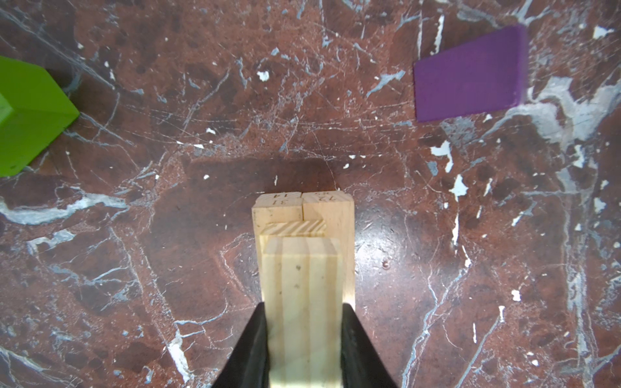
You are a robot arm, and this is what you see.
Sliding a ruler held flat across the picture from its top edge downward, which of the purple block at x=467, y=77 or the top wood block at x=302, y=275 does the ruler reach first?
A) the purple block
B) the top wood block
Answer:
A
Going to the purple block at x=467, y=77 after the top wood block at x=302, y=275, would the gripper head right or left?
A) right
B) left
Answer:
A
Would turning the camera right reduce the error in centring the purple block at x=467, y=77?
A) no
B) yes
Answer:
B
